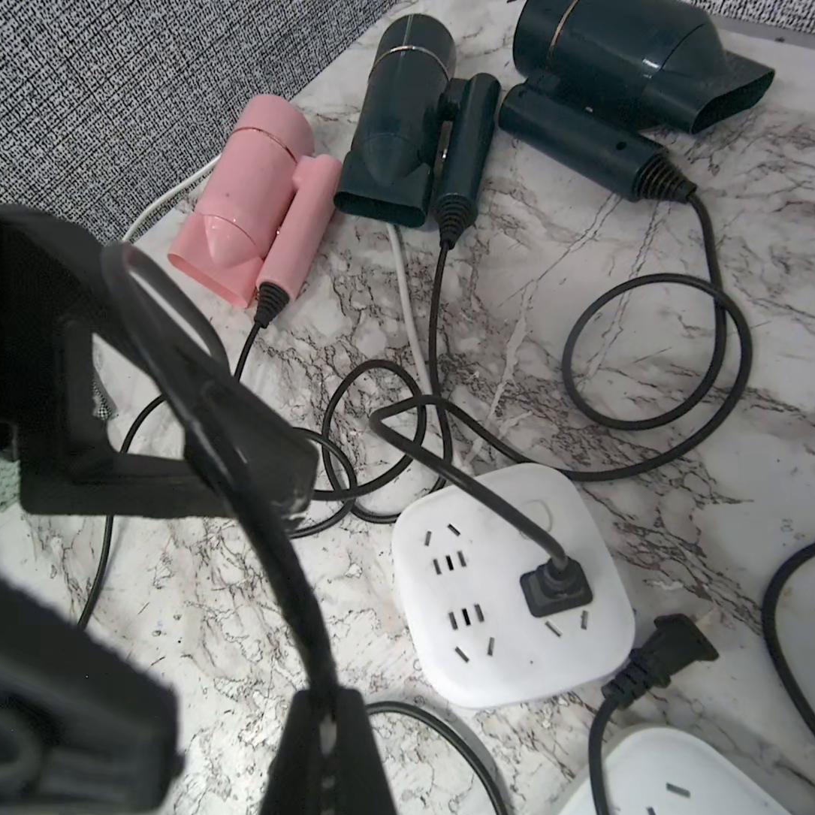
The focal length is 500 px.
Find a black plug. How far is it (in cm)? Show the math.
Pixel: (676, 646)
Edges: (612, 679), (700, 631)
Span in pixels = √((700 − 612)² + (679 − 631)²) = 100 px
True span ≈ 4.1 cm
Distance from the camera = focal length × true span / span in pixels = 500 × 4.1 / 100 = 20.5 cm
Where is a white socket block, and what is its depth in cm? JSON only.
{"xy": [496, 655], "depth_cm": 22.9}
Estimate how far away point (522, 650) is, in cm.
22.7
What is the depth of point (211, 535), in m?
0.343
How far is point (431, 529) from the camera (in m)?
0.263
